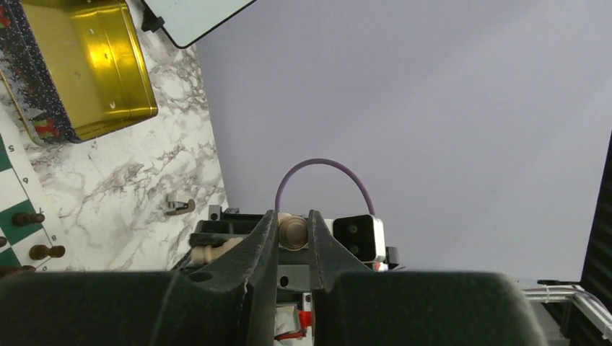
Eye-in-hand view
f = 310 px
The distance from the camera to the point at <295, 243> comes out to 142 mm.
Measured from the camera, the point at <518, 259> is 849 mm away.
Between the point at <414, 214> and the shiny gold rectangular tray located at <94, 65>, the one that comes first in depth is the shiny gold rectangular tray located at <94, 65>.
